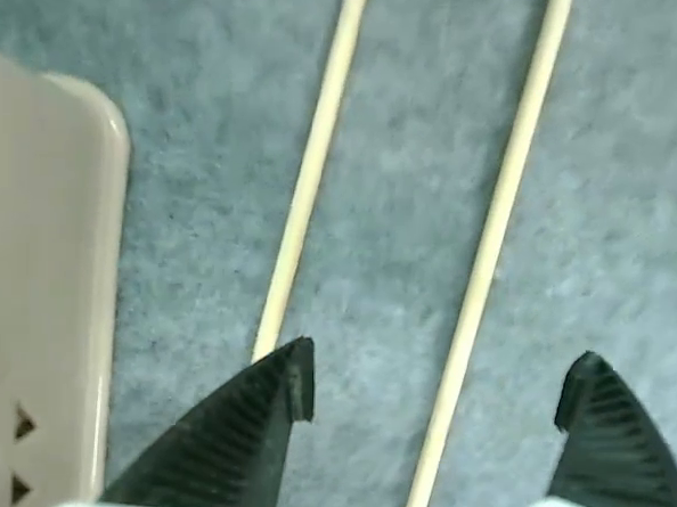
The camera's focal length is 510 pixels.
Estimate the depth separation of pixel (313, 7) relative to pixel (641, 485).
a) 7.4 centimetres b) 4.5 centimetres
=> a) 7.4 centimetres
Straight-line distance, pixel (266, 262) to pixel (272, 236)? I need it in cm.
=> 0.8 centimetres
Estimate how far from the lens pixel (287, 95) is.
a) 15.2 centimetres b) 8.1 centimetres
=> a) 15.2 centimetres
